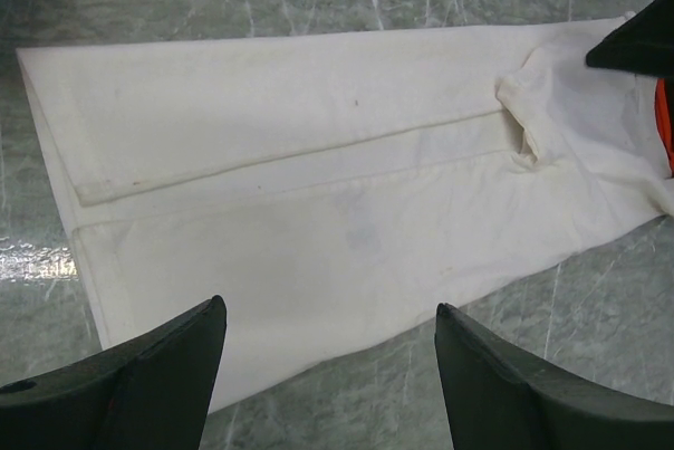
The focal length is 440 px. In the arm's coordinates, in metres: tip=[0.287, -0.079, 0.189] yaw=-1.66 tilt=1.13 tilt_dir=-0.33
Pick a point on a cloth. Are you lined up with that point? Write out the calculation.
Cloth: pixel (342, 183)
Spot straight below the gripper: (229, 327)
Offset right in the image ~ 0.082 m
Offset up in the image ~ 0.117 m
Image right, in the arm's axes = (cos(yaw), sin(yaw)) = (cos(-1.66), sin(-1.66)) = (-0.089, -0.996)
Image up, in the arm's axes = (-sin(yaw), cos(yaw)) = (0.996, -0.089)
Move = offset right * image right + offset up * image up = 0.082 * (-0.089, -0.996) + 0.117 * (0.996, -0.089) = (0.109, -0.092) m
Target = tip + move = (0.287, -0.079) + (0.109, -0.092) = (0.396, -0.171) m
Distance to move = sqrt(0.109**2 + (-0.092)**2) = 0.143 m
Lined up (within 0.02 m)? 0.143 >= 0.02, so no
